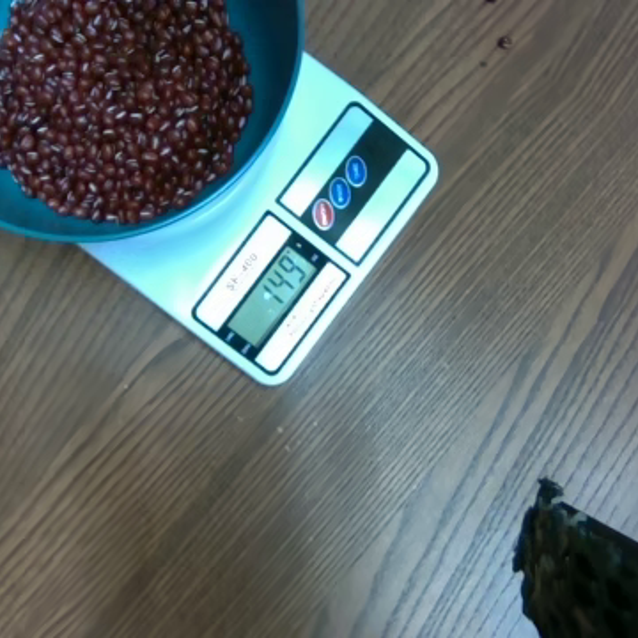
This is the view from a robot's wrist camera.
Q: How far should you strafe to line up with the display?
A: Right by 1.8cm.
Q: Does the extended centerline of the gripper come within 2cm of the scale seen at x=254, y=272?
A: No.
Q: Forward gap along the tool axis between gripper tips and the scale?
A: 20.9cm.
Q: How much farther forward along the approach axis is the display than the fingertips?
A: 21.0cm.
